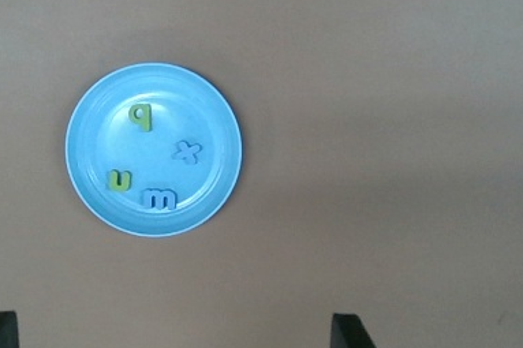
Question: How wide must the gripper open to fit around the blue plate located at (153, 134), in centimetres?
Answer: 19.9 cm.

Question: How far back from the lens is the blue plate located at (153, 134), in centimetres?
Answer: 61.7 cm.

